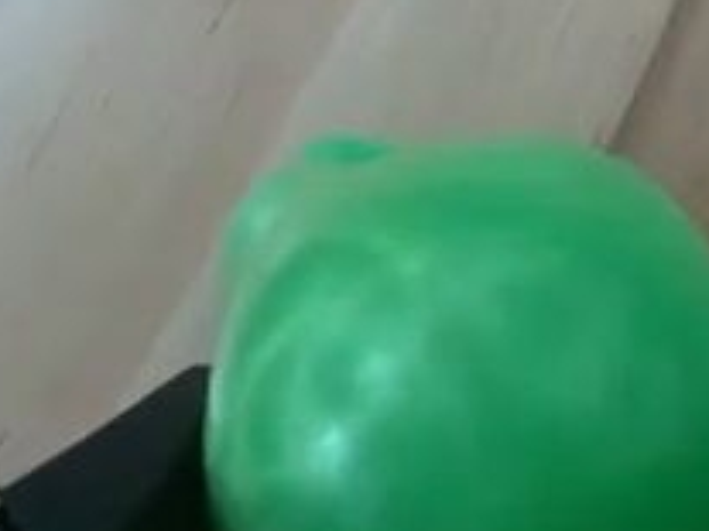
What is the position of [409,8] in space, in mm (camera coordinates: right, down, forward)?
(7, -31, 131)

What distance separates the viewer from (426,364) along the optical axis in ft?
0.25

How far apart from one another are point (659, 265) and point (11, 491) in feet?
0.16

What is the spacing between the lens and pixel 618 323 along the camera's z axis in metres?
0.08

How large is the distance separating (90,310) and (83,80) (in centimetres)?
3.0

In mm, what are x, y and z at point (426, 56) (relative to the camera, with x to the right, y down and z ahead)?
(8, -25, 130)

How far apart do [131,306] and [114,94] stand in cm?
2.7

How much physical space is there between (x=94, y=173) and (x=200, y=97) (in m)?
0.02

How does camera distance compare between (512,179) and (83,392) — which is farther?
(83,392)

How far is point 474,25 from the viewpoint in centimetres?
12.8

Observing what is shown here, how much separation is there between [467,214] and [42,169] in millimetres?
79

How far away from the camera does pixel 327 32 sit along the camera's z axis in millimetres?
134

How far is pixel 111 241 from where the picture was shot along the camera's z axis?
140mm

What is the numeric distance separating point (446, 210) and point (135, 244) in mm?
66

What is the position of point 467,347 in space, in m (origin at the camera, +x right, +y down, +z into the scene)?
(0.008, 0.006, 0.077)

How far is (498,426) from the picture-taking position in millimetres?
76

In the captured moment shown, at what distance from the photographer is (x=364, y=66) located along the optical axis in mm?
132

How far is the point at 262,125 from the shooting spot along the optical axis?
13.5 cm

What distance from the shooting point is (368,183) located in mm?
90

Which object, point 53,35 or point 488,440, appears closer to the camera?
point 488,440

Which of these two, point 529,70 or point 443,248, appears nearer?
point 443,248
